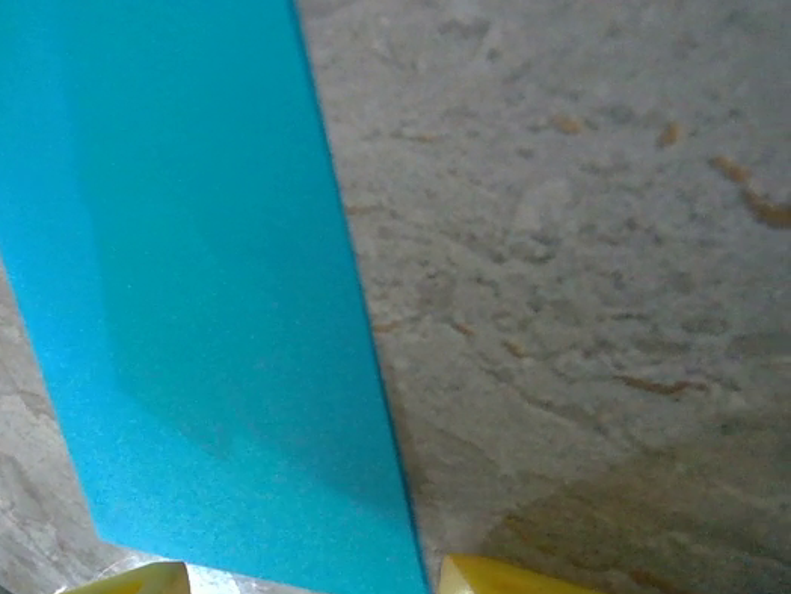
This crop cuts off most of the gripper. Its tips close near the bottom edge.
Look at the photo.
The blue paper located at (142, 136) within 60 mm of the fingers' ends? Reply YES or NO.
NO
